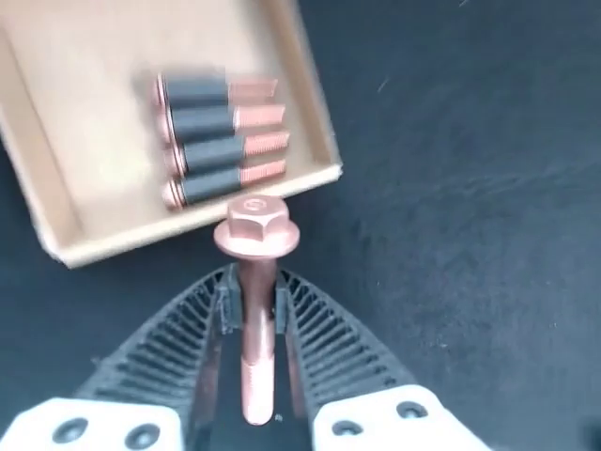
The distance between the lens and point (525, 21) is 0.338m.
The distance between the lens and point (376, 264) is 0.330m.
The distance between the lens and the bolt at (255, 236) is 0.117m.
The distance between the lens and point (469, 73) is 0.330m.
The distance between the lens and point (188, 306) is 0.111m.
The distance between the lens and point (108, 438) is 0.071m.
